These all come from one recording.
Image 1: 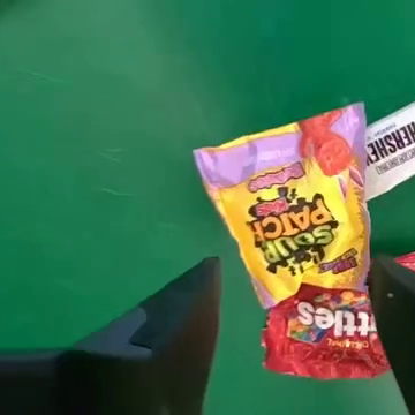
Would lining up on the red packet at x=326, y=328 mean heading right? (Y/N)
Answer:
Y
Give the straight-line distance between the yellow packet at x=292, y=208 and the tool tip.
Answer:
5.3 centimeters
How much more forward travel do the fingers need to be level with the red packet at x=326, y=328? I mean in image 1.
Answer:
5.3 centimeters
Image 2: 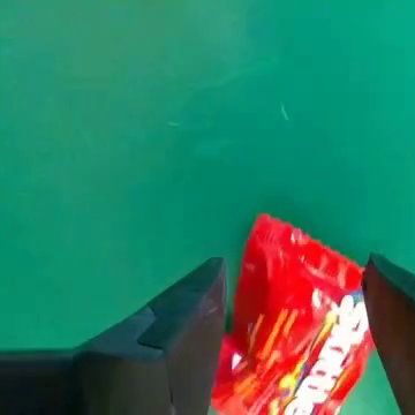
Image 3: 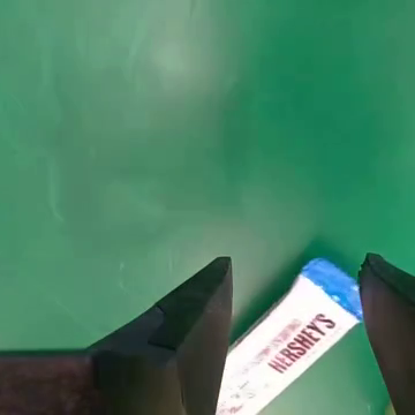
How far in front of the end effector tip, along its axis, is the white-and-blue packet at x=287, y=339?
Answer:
1.8 centimeters
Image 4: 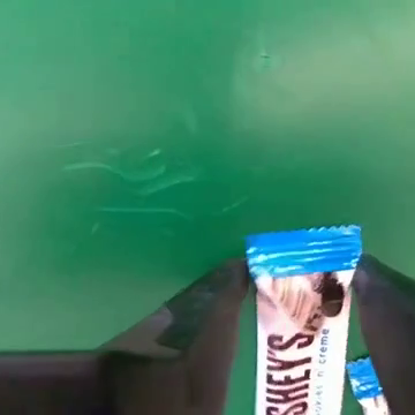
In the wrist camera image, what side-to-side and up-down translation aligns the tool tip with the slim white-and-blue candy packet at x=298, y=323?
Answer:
Left: 0.1 centimeters, down: 0.5 centimeters
